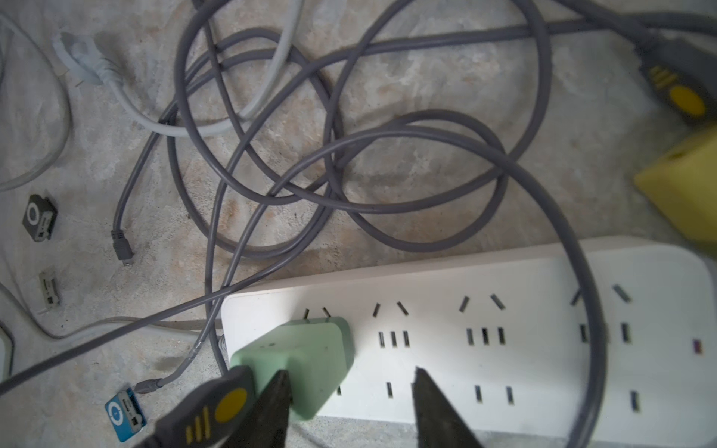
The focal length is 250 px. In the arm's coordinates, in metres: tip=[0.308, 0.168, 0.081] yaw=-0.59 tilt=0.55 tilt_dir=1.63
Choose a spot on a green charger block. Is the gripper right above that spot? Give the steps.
Green charger block: pixel (307, 347)
Where the gripper would land: (374, 338)
Offset right in the image: about -0.018 m
Offset up in the image: about 0.009 m, ignoring height (the point only appears below the landing spot because of the viewpoint)
Image right, in the arm's axes = (cos(yaw), sin(yaw)) = (cos(-0.59), sin(-0.59)) = (0.831, -0.556)
Image up, in the arm's axes = (-sin(yaw), cos(yaw)) = (0.556, 0.831)
Move = offset right * image right + offset up * image up = -0.018 * (0.831, -0.556) + 0.009 * (0.556, 0.831) = (-0.010, 0.017) m
Goal = tip + move = (0.308, 0.168) + (-0.010, 0.017) = (0.298, 0.185) m
Length of the move = sqrt((-0.010)^2 + 0.017^2) = 0.01972 m
Lined up (within 0.02 m)? 0.01972 < 0.02, so yes
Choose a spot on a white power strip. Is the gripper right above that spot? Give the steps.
White power strip: pixel (476, 318)
Where the gripper would land: (374, 338)
Offset right in the image: about 0.049 m
Offset up in the image: about 0.016 m
Image right, in the arm's axes = (cos(yaw), sin(yaw)) = (cos(-0.59), sin(-0.59)) = (0.831, -0.556)
Image up, in the arm's axes = (-sin(yaw), cos(yaw)) = (0.556, 0.831)
Move = offset right * image right + offset up * image up = 0.049 * (0.831, -0.556) + 0.016 * (0.556, 0.831) = (0.050, -0.014) m
Goal = tip + move = (0.308, 0.168) + (0.050, -0.014) = (0.358, 0.154) m
Length of the move = sqrt(0.050^2 + (-0.014)^2) = 0.052 m
Lined up (within 0.02 m)? 0.052 >= 0.02, so no
